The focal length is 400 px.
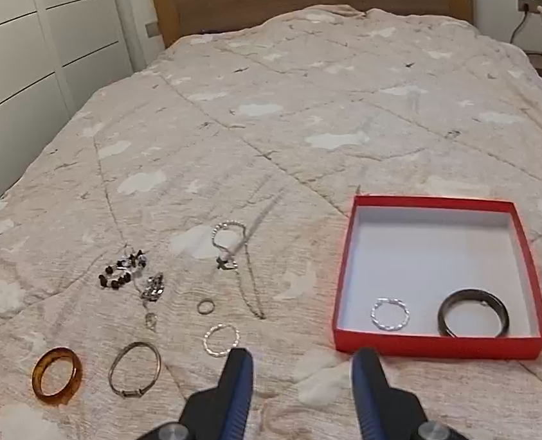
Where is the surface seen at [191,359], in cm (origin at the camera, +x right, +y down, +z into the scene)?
(-8.1, 13.8, 37.3)

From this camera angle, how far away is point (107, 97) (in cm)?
129.2

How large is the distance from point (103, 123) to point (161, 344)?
0.906m

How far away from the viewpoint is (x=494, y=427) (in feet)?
0.799

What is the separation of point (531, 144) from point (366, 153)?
0.310 metres

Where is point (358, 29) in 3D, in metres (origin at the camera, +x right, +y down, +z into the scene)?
(0.312, -0.724, 1.335)

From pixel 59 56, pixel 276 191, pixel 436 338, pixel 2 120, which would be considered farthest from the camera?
pixel 59 56

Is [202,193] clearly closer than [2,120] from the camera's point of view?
Yes

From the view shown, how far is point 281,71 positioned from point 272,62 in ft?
0.317

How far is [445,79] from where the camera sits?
0.932 meters

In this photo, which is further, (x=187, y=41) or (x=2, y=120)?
(x=187, y=41)

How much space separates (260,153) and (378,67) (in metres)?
0.571

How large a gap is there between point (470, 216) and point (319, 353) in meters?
0.261

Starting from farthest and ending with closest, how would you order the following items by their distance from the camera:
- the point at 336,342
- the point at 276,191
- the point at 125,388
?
the point at 276,191 → the point at 125,388 → the point at 336,342

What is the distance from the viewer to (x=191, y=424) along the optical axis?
7.9 cm

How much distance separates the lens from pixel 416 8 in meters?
1.569

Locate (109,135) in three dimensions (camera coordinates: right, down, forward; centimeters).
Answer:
(-43.7, -23.2, 99.1)

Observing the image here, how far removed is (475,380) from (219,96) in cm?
96.4

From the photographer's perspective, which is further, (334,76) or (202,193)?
(334,76)

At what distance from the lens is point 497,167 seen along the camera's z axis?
55.1 cm

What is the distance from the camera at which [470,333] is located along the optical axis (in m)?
0.337

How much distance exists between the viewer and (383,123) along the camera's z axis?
0.753 m

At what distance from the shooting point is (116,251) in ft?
1.798
